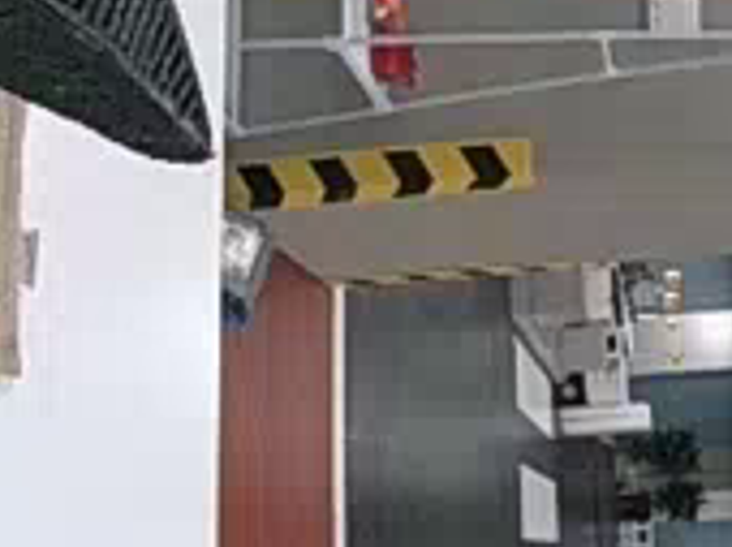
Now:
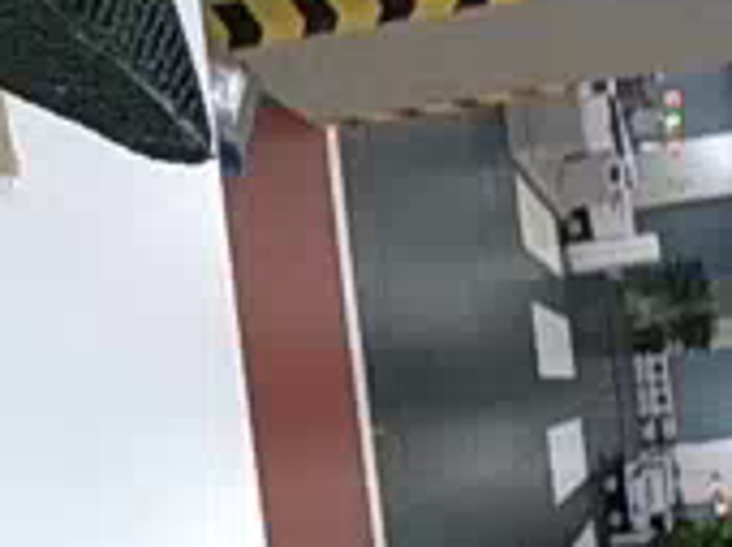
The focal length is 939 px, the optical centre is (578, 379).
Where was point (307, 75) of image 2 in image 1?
[322, 235]
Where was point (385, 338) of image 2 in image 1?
[369, 492]
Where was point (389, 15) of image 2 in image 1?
[406, 190]
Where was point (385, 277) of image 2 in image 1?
[376, 432]
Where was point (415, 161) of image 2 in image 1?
[418, 320]
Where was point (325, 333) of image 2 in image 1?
[309, 486]
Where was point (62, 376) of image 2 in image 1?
out of view
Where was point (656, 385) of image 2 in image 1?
out of view
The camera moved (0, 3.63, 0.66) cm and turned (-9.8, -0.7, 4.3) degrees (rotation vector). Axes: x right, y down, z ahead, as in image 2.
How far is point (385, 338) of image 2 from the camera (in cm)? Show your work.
Match in image 1: (369, 492)
Lens distortion: small
With the camera's turn undone = (369, 492) rotated by (9.8, 0.7, -4.3) degrees = (385, 346)
Parallax in y = 346 − 338 = 8 px, too small to triangulate
Depth by eye ≈ 348.0 cm
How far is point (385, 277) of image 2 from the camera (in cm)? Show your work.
Match in image 1: (376, 432)
Lens distortion: small
With the camera's turn undone = (376, 432) rotated by (9.8, 0.7, -4.3) degrees = (386, 286)
Parallax in y = 286 − 277 = 9 px, too small to triangulate
Depth by eye ≈ 356.9 cm
